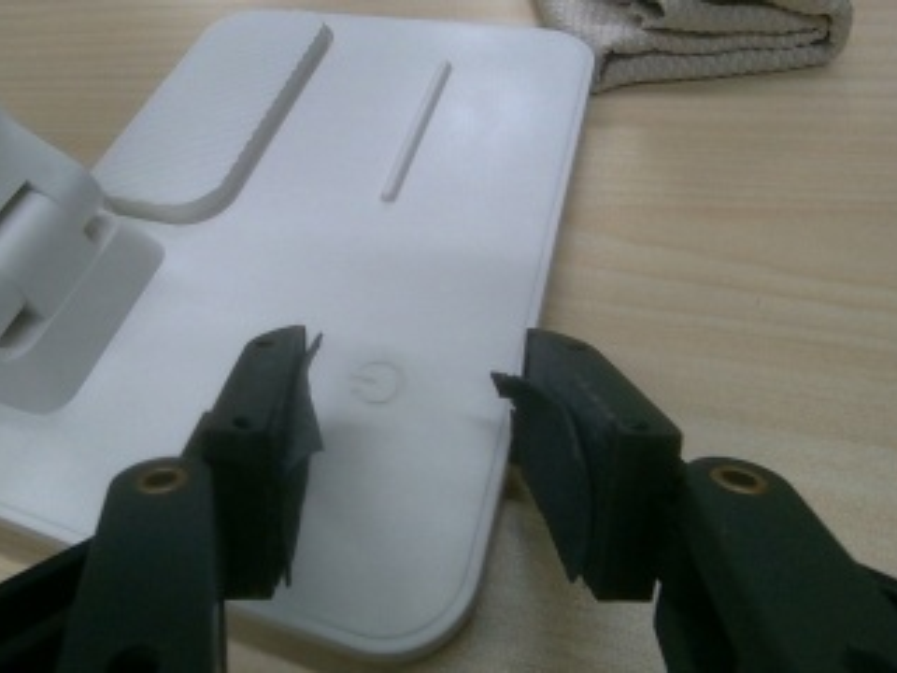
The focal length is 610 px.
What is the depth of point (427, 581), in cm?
9.5
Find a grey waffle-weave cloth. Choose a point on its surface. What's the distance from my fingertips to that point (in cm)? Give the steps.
Where the fingertips would meet: pixel (408, 372), depth ≈ 11.2 cm
Grey waffle-weave cloth: pixel (660, 40), depth ≈ 16.5 cm
Forward = object depth − fingertip depth = 16.5 − 11.2 = 5.3 cm
Right of the fingertips ≈ 7.3 cm
Down from the fingertips ≈ -8.7 cm
Straight-line distance = √(forward² + right² + down²) = √(5.3² + 7.3² + (-8.7)²) = 12.5 cm
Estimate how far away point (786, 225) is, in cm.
13.9
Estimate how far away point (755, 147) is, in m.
0.154
